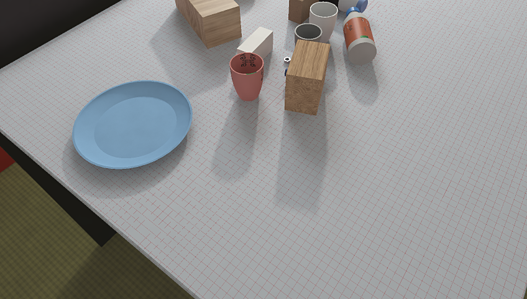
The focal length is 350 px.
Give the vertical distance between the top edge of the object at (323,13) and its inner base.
roughly 6.8 cm
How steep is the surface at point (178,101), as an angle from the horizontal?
roughly 24 degrees
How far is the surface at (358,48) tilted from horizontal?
roughly 89 degrees
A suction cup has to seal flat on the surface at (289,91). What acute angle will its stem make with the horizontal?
roughly 0 degrees
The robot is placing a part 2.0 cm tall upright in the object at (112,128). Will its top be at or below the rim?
no
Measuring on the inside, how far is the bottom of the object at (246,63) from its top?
roughly 7.2 cm
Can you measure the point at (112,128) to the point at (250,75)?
roughly 26.3 cm
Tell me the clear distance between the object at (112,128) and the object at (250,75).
roughly 8.5 cm
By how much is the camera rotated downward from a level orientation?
roughly 53 degrees
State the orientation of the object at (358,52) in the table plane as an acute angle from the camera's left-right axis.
roughly 89 degrees
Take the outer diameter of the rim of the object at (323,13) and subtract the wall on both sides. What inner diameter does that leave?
roughly 5.4 cm
